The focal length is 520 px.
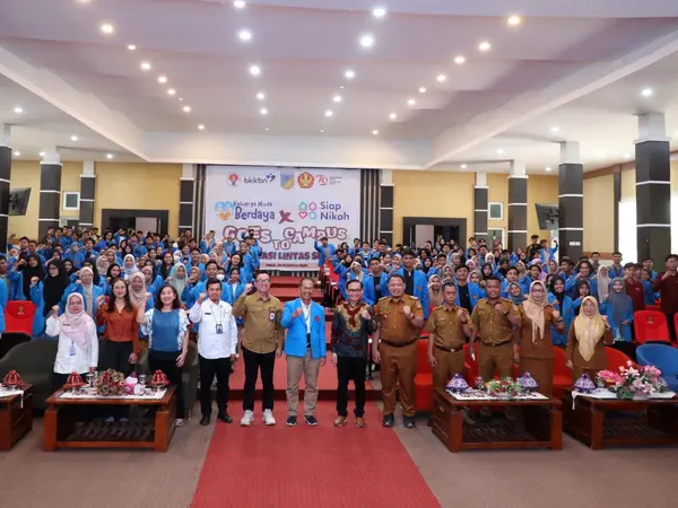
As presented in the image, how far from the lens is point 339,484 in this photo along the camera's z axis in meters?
3.89

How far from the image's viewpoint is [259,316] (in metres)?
5.10

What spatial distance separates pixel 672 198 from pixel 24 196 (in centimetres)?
1765

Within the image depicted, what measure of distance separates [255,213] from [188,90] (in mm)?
5962

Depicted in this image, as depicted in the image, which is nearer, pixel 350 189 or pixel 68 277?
pixel 68 277

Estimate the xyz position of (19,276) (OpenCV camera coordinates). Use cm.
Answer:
(-453, 31, 717)

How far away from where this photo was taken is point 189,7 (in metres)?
7.15

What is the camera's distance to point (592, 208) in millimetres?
19578

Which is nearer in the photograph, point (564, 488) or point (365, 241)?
point (564, 488)

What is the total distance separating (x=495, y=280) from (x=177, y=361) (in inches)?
129

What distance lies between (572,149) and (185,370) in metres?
12.0

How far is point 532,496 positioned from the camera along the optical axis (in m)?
3.83

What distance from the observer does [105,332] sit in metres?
4.95

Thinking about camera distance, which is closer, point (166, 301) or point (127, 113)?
point (166, 301)

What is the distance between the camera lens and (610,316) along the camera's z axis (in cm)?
691

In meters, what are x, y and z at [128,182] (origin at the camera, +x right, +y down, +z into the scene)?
(-7.44, -2.53, 17.95)

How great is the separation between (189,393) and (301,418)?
1.17m

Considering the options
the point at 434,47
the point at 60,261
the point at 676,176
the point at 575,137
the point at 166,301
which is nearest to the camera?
the point at 166,301

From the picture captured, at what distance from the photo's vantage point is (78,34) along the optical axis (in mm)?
8006

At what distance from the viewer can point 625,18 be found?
24.3ft

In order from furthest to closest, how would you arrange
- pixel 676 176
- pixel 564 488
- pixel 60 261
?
pixel 676 176 → pixel 60 261 → pixel 564 488

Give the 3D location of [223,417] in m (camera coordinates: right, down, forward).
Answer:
(-1.16, 1.63, 5.13)

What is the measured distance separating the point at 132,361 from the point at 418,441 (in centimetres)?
281
